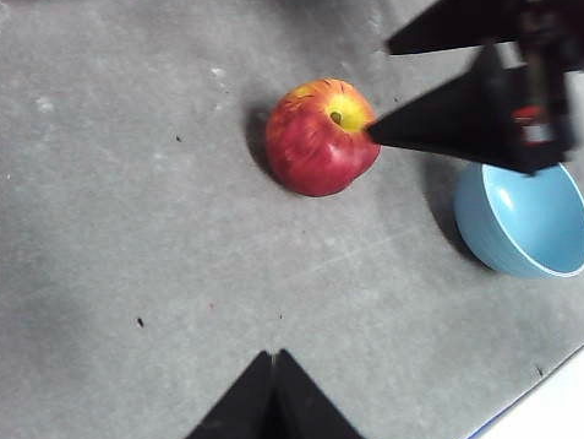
**Question:** to point at the apple how must the gripper move in left right and up down
No need to be exact.
**Answer:** right 0.03 meters, then up 0.00 meters

**Question:** If the gripper moves 0.2 meters in the direction it points, is it still short of the bowl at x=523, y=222, or not? (yes/no)
**Answer:** yes

**Question:** By how much should the gripper move forward to bring its tips level with the apple? No need to be exact.
**Answer:** 0.25 meters

**Question:** Is the bowl left or right of the gripper, and by how much? No need to be exact.
**Answer:** right 0.22 meters

